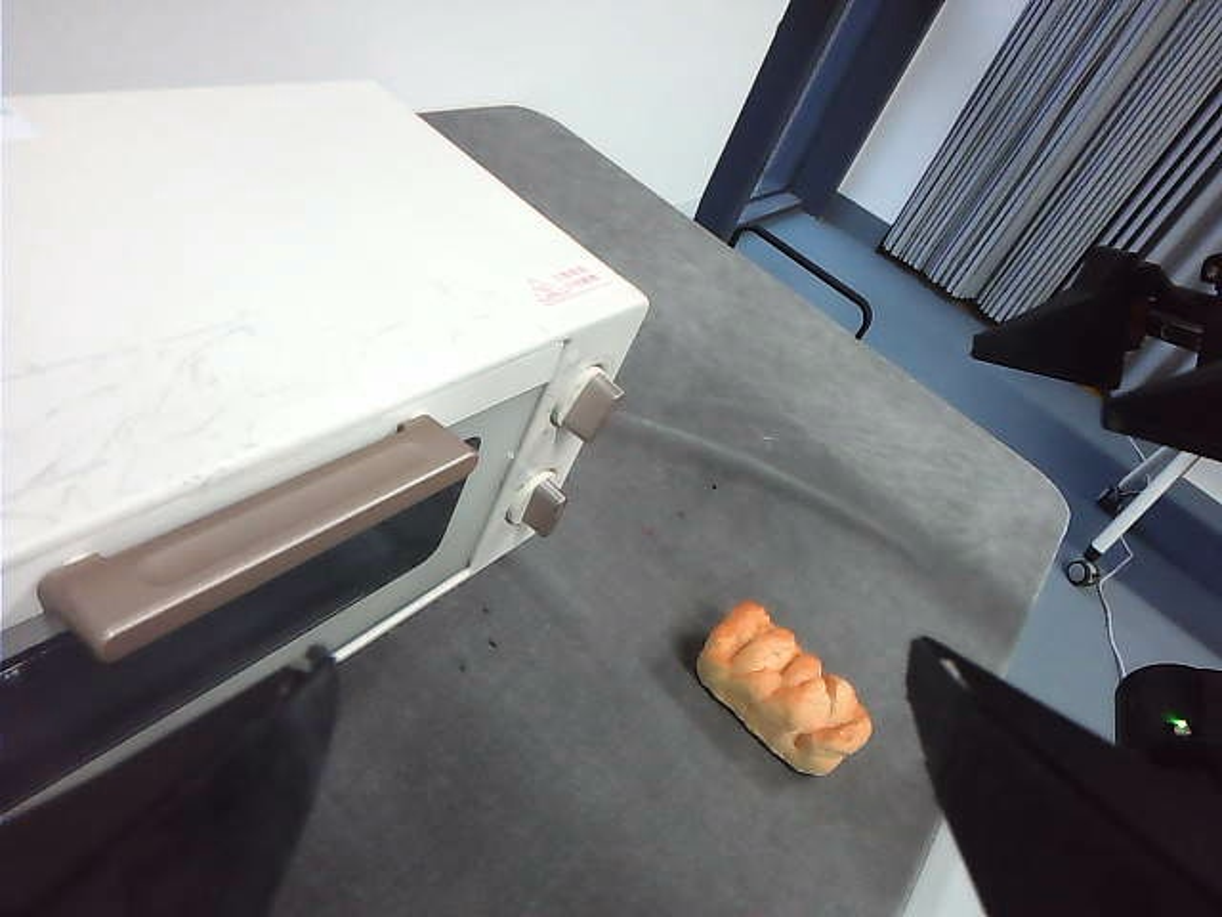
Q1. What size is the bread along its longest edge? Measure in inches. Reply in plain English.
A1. The maximum extent of the bread is roughly 4.0 inches.

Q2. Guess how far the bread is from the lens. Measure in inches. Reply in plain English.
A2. Along the camera's viewing axis, the bread is 19.1 inches out.

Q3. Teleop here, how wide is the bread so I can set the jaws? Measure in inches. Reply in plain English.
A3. The bread measures 2.2 inches across.

